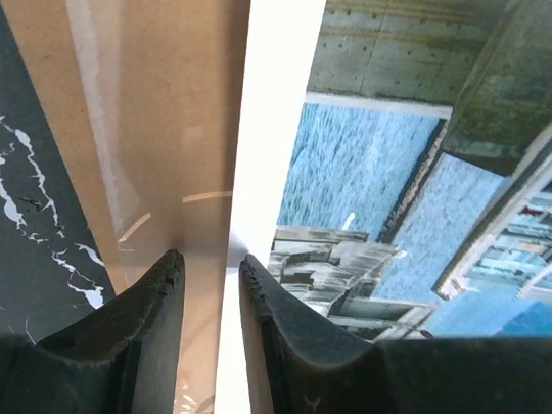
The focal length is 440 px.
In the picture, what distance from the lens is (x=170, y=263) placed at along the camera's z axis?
0.126 m

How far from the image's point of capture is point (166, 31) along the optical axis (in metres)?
0.092

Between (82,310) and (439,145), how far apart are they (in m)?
0.136

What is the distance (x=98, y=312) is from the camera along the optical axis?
8.9cm

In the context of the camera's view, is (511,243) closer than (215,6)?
No

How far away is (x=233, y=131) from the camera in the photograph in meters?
0.114

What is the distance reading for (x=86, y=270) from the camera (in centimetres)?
14.6

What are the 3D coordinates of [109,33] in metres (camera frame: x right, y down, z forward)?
(-0.035, -0.037, 0.090)

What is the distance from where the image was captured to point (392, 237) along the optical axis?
158 mm

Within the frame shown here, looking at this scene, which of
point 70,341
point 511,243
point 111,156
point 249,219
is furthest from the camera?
point 511,243

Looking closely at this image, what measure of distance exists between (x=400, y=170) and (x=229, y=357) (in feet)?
0.385

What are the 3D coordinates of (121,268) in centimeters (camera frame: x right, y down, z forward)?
(-5.3, 2.1, 14.6)

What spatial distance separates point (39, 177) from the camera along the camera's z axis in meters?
0.113

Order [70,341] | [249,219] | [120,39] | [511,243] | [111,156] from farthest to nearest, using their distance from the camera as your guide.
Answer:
[511,243]
[249,219]
[111,156]
[120,39]
[70,341]

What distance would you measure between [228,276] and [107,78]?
0.084 metres

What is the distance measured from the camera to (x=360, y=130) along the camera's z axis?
12.2 cm

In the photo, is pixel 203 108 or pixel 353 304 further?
pixel 353 304

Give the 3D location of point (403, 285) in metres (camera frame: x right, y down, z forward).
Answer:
(0.048, 0.030, 0.179)

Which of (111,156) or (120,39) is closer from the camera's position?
(120,39)

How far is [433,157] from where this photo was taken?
0.134 m

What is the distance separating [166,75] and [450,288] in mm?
142

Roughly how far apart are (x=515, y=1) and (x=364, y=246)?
83mm

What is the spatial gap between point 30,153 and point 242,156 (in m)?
0.056
